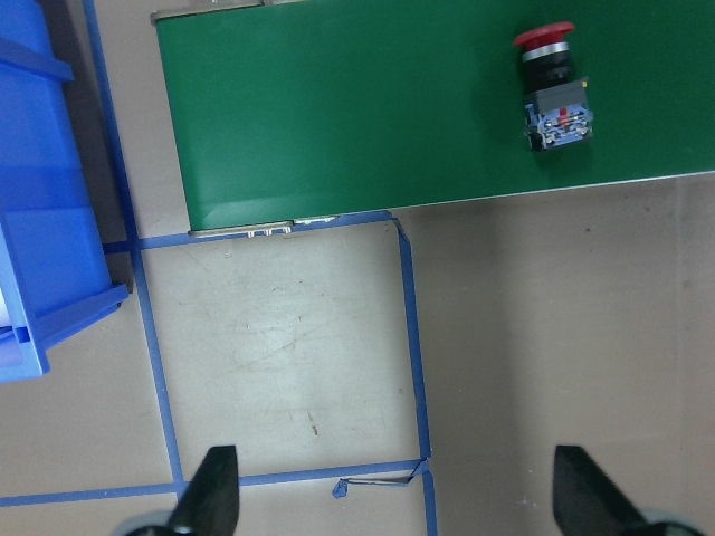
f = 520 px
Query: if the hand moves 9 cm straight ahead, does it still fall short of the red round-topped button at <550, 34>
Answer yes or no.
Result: Yes.
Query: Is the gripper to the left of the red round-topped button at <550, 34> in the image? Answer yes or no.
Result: Yes.
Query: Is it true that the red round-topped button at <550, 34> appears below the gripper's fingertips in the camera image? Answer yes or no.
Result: No.
